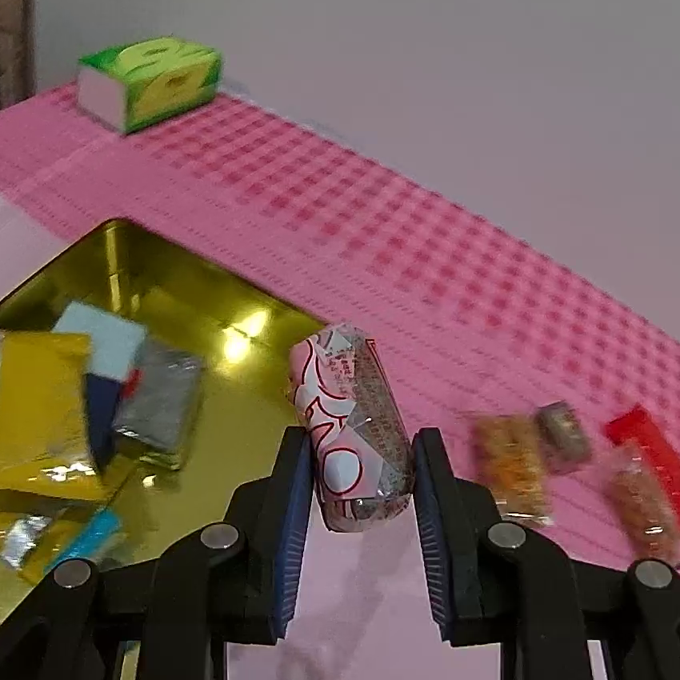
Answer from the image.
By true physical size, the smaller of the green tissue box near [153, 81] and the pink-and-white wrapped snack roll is the pink-and-white wrapped snack roll.
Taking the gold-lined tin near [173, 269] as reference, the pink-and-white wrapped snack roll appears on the right side in the photo.
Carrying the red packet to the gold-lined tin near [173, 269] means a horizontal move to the left in the frame.
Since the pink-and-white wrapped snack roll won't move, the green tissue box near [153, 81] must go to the right in the image to meet it.
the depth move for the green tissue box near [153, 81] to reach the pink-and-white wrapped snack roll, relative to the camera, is closer
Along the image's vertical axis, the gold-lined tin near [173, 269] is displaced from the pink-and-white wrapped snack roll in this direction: up.
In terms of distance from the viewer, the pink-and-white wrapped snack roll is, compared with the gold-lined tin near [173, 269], closer.
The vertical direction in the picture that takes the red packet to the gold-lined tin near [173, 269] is up.
